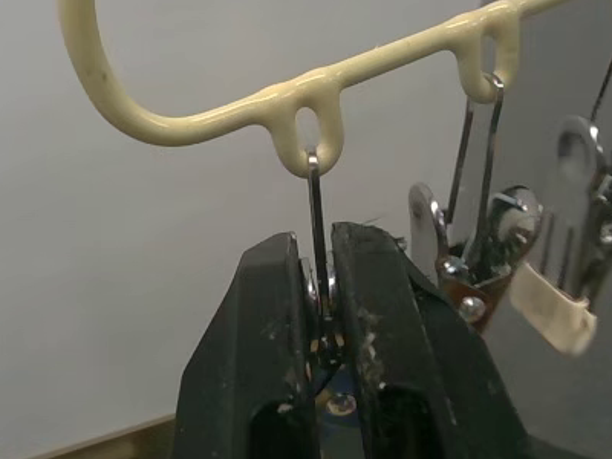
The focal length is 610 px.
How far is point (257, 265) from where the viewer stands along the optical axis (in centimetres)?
8.8

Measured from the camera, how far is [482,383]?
68 millimetres

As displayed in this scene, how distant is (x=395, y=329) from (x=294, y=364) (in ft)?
0.04

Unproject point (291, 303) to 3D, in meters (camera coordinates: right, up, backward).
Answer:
(-0.002, -0.010, -0.079)

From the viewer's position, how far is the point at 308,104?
10.9cm

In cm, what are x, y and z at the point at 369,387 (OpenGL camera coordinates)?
(0.7, -1.7, -6.7)

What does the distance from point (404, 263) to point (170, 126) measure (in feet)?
0.15

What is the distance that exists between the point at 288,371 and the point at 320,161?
0.05 meters

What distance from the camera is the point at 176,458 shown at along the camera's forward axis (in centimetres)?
6.6

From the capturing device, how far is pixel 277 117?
0.347ft

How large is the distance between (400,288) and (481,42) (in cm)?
7.5

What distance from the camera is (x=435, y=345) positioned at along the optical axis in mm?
72

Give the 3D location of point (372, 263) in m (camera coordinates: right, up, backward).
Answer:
(0.010, -0.005, -0.086)

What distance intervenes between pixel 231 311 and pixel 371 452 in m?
0.03

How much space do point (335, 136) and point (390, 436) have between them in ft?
0.20

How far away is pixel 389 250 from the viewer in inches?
3.52

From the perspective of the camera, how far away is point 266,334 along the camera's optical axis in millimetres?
74

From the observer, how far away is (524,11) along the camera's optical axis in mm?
134
